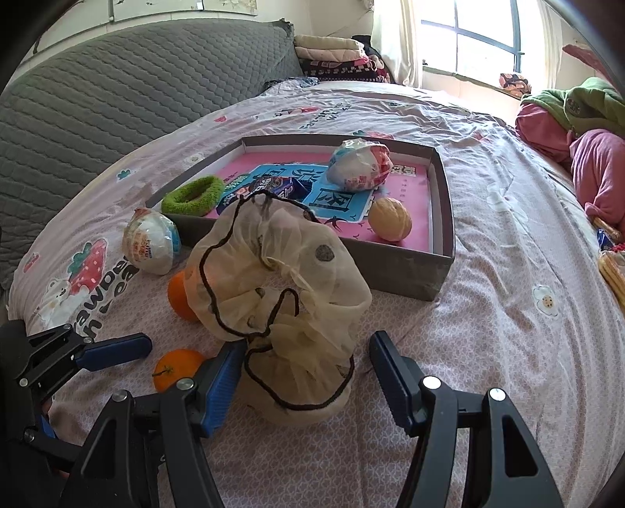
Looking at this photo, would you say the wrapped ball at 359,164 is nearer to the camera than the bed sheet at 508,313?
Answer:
no
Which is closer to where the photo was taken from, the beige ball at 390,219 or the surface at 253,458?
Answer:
surface at 253,458
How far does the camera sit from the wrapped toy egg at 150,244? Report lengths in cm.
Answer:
15
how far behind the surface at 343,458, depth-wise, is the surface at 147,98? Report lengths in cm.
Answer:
44
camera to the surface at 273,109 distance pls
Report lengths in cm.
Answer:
56
